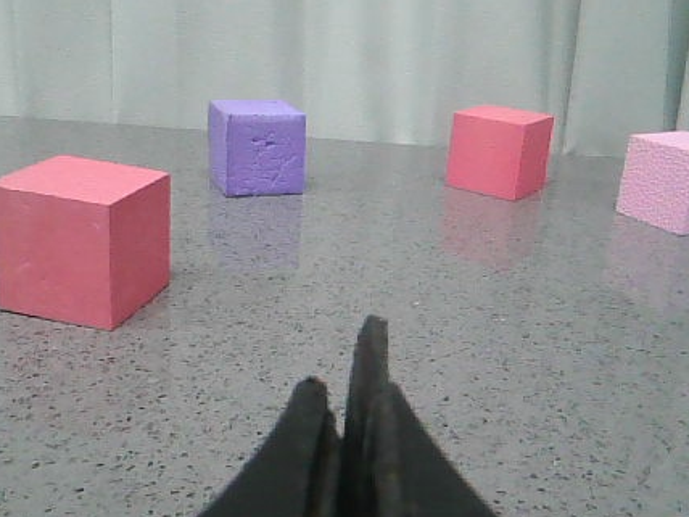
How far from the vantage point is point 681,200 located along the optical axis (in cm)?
55.0

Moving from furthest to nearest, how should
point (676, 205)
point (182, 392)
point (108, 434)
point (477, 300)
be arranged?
point (676, 205)
point (477, 300)
point (182, 392)
point (108, 434)

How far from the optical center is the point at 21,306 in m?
0.37

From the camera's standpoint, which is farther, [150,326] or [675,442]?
[150,326]

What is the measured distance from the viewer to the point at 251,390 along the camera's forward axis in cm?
32.3

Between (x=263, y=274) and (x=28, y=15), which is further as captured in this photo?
(x=28, y=15)

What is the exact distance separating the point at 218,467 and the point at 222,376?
0.06 m

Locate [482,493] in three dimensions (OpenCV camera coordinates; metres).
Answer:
(0.047, 0.080, 0.269)

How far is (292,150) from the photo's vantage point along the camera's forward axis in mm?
576

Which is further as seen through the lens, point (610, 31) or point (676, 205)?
point (610, 31)

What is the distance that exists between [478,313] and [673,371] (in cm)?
9.6

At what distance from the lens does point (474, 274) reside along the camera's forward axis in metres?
0.46

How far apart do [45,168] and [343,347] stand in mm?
167

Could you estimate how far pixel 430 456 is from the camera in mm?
90

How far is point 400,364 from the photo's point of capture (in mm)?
351

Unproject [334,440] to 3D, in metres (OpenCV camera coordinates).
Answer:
(-0.001, 0.025, 0.111)

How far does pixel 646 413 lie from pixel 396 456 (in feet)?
0.88

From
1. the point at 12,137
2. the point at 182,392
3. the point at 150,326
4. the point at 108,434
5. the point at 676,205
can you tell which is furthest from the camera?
the point at 12,137

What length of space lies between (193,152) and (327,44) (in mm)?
171

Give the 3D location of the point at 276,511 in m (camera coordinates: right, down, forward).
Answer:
(-0.007, 0.025, 0.077)

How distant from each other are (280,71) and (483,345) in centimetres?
46.4

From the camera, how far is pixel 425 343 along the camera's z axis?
1.218 ft

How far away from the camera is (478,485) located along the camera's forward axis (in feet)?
0.89
